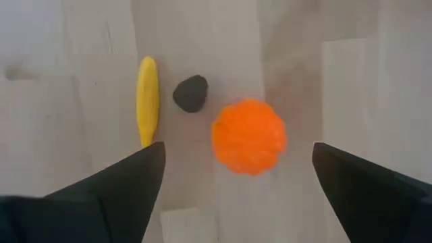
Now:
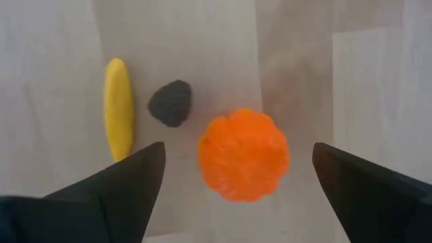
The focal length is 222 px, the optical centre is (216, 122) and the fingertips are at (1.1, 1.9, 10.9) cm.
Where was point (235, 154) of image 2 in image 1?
[242, 135]
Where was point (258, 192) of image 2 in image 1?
[260, 168]
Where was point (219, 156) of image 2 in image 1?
[229, 137]
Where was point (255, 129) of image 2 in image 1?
[258, 116]
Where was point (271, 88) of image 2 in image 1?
[271, 85]
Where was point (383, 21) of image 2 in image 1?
[364, 31]
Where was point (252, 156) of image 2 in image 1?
[256, 137]
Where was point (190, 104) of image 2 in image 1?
[206, 95]
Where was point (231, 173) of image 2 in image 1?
[239, 150]
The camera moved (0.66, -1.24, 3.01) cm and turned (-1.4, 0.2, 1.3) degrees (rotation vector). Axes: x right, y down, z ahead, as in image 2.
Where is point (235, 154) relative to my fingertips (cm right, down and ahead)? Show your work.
Match in image 1: (242, 135)
Lens distortion: small
Corrected for the turn = (242, 135) rotated by (1.4, -0.2, -1.3) degrees = (241, 129)
Shift in y = 129 − 154 = -25 px
Pixels from centre = 129 − 122 = 7 px
Depth = (focal length × move down − pixels from centre × move ahead) ÷ shift = (222 × (-1.24) − 7 × 3.01) ÷ (-25) = (-275.28 − 21.07) ÷ (-25) = -296.35 ÷ (-25) = 11.9 cm
Right of the camera = (x − centre x) × depth ÷ focal length = (235 − 216) × 11.9 ÷ 222 = 1.0 cm
Down from the camera = (y − centre y) × depth ÷ focal length = (154 − 122) × 11.9 ÷ 222 = 1.7 cm
Offset = (right, down, depth) − fingertips = (1.0, 1.7, 11.9) − (1.1, 1.9, 10.9) = (-0.1, -0.2, 1.0) cm
Between the fingers? maybe
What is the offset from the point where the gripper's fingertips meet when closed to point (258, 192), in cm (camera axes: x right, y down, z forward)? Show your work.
Match in image 1: (260, 168)
Lens distortion: small
Corrected for the turn = (260, 168) rotated by (1.4, -0.2, -1.3) degrees = (260, 161)
Shift in y = 161 − 192 = -31 px
Pixels from centre = 161 − 122 = 39 px
Depth = (focal length × move down − pixels from centre × move ahead) ÷ shift = (222 × (-1.24) − 39 × 3.01) ÷ (-31) = (-275.28 − 117.39) ÷ (-31) = -392.67 ÷ (-31) = 12.7 cm
Right of the camera = (x − centre x) × depth ÷ focal length = (258 − 216) × 12.7 ÷ 222 = 2.4 cm
Down from the camera = (y − centre y) × depth ÷ focal length = (192 − 122) × 12.7 ÷ 222 = 4.0 cm
Offset = (right, down, depth) − fingertips = (2.4, 4.0, 12.7) − (1.1, 1.9, 10.9) = (1.3, 2.1, 1.8) cm
Between the fingers? no
